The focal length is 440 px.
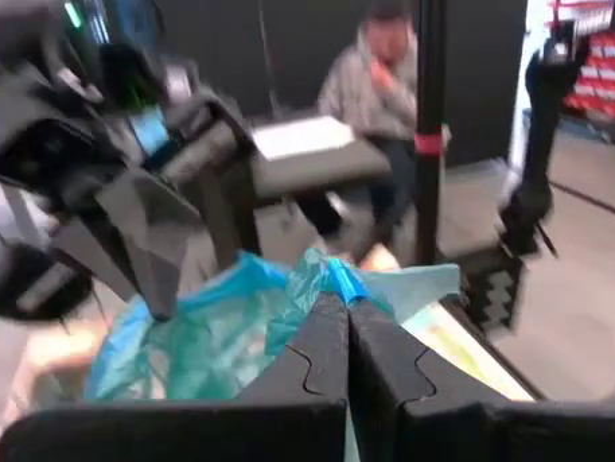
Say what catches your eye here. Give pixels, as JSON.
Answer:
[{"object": "bag", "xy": [229, 325]}]

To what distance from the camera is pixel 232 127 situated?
0.268 m

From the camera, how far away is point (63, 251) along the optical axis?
257mm

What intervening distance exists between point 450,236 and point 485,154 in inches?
39.06

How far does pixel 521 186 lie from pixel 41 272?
2.656 feet

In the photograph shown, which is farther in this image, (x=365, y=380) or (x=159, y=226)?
(x=159, y=226)

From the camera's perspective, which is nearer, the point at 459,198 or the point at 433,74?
the point at 433,74

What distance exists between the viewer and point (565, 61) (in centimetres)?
68.8

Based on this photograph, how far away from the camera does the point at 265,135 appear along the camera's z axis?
1.414 m

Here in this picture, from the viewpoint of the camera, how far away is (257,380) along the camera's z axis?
63 millimetres

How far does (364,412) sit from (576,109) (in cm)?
400.5

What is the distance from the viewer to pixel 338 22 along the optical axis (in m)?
2.398

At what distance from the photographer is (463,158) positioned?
302.8 cm

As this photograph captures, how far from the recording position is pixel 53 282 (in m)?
0.279

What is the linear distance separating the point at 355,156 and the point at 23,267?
0.938m

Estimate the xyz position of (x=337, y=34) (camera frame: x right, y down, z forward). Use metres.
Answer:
(0.164, -1.090, 2.425)

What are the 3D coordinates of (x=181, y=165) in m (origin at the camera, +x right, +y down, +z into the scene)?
(-0.077, -0.040, 0.265)

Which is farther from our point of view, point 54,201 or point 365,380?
point 54,201
